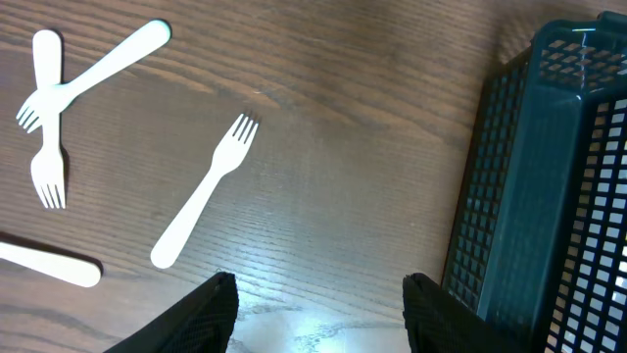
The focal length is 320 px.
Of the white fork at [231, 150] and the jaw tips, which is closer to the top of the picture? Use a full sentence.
The white fork at [231, 150] is closer to the top edge than the jaw tips.
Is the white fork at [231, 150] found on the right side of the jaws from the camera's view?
No.
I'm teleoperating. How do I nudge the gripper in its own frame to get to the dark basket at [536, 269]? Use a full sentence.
Move 21.8 centimetres to the right, 14.6 centimetres down and 16.9 centimetres forward.
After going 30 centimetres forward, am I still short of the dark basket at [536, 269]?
No.
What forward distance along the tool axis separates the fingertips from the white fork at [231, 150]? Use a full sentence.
Along the gripper's pointing direction, the white fork at [231, 150] lies ahead of the fingertips by 20.4 centimetres.
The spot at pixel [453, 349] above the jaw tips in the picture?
No.
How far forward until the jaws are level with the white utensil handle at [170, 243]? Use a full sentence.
Only counting the approach direction, the white utensil handle at [170, 243] is forward of the fingertip plane by 16.7 centimetres.
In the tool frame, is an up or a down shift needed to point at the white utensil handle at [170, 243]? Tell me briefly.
Go down.
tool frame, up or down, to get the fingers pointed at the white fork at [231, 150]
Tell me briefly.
Move down.
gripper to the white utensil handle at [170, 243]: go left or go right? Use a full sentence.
The side of the gripper that the white utensil handle at [170, 243] is on is the left.
